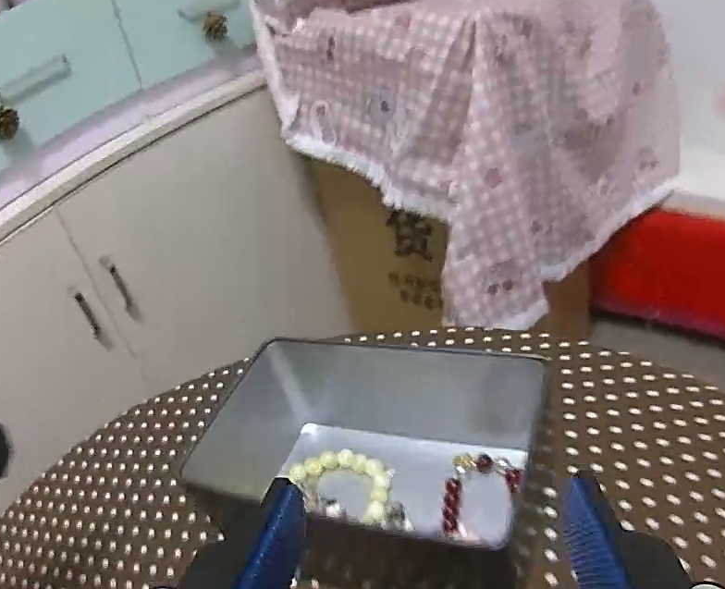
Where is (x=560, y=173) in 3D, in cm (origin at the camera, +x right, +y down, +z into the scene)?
(32.6, -20.8, 90.4)

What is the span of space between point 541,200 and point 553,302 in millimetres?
337

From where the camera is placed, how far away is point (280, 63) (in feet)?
3.237

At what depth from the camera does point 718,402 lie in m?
0.263

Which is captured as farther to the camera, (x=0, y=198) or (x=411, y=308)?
(x=411, y=308)

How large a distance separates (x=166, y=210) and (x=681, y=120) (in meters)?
1.207

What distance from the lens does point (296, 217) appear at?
114.4 centimetres

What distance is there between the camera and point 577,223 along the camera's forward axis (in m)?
0.968

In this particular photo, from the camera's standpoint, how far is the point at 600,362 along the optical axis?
0.311 m

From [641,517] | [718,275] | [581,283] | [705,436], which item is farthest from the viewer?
[581,283]

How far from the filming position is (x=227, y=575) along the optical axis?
8.2 cm

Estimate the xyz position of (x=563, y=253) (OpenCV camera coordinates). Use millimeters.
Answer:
(349, -76, 957)

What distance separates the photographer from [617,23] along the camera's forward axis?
0.968 meters

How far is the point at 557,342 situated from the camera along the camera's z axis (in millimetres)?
334

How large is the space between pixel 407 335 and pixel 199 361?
0.737 m

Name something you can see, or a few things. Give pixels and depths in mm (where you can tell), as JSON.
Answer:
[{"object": "pale-yellow bead bracelet", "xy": [341, 474]}, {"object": "silver tin", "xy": [383, 386], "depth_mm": 279}, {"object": "brown tabletop", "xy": [716, 479], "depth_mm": 225}, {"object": "pink checked cloth", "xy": [485, 108], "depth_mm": 755}]

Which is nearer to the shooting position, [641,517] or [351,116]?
[641,517]

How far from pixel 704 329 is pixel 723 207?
0.314 meters
